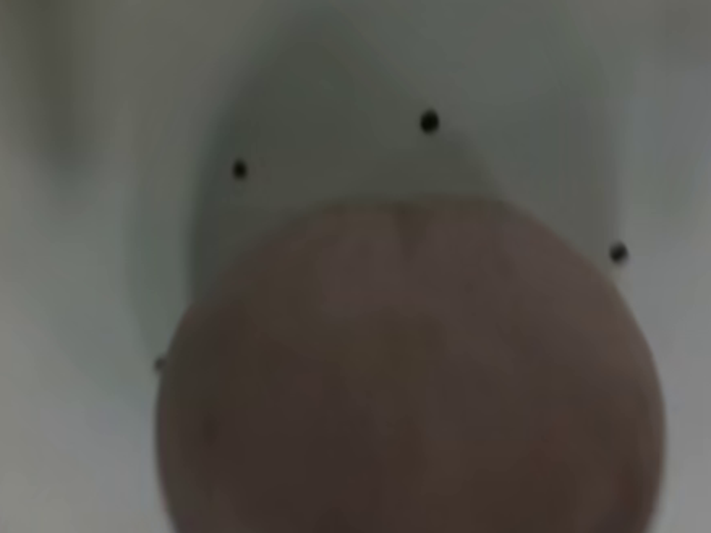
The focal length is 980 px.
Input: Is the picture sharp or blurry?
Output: The picture is blurry and rather dim.
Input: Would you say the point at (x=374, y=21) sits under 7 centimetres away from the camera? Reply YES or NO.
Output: NO
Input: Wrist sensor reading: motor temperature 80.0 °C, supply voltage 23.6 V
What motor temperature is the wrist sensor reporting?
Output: The motor temperature is reported as 80.0 °C.
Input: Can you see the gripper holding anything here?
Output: No grip is clearly visible
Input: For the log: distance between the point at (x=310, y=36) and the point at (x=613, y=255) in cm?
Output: Approx. 6.1 centimetres
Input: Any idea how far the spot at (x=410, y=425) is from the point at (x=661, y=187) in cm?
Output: Approx. 6.8 centimetres
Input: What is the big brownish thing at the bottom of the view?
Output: It is a rounded, smooth-looking object with a dull pinkish-brown colour, but I can't tell exactly what it is.
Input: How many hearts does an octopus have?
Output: Three hearts
